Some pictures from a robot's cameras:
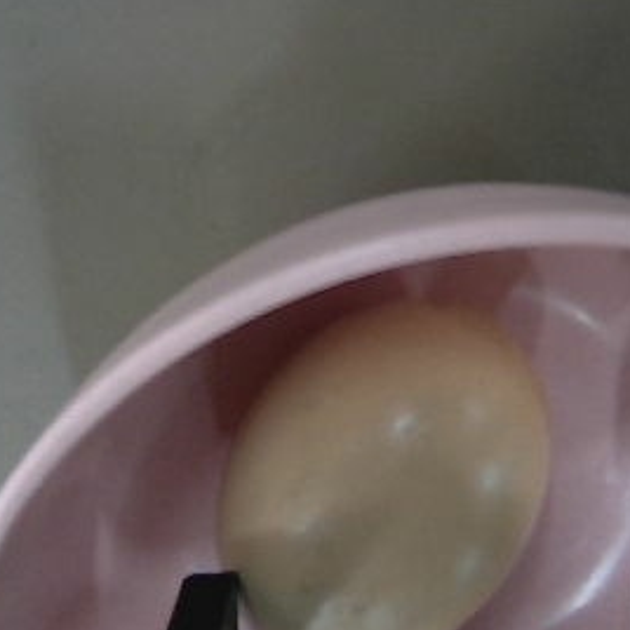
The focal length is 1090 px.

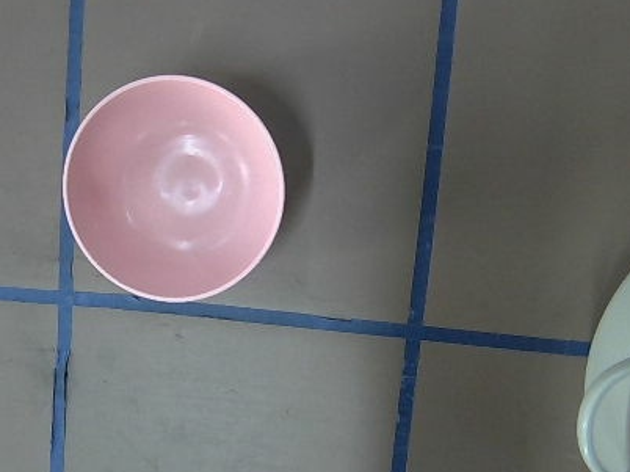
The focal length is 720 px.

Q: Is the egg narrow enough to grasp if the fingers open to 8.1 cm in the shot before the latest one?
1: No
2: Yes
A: 2
